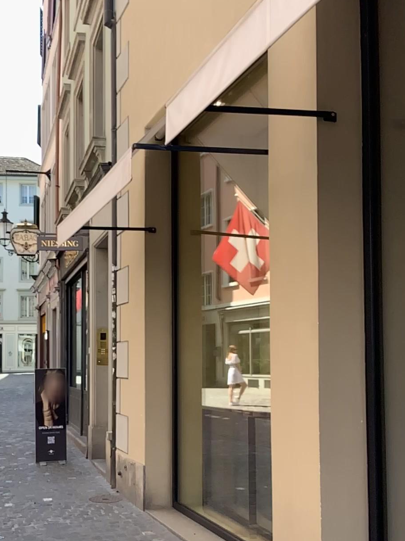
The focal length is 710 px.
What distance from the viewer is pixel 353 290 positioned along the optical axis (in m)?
3.62

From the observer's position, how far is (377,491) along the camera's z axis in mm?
3557

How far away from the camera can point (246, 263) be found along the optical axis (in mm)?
4230

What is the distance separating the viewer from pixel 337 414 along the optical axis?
3.52 meters

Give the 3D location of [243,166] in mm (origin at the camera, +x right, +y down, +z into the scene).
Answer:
(241, -612, 4334)

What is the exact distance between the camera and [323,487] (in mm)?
3466

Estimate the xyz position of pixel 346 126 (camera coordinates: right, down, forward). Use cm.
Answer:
(73, -73, 377)

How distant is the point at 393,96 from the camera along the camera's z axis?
3885 millimetres

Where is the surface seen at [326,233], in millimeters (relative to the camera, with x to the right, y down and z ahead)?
(618, -180, 3630)

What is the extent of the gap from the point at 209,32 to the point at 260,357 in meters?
2.19

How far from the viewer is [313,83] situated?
3777 mm

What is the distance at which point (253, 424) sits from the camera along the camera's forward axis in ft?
14.6

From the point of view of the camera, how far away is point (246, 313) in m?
4.26
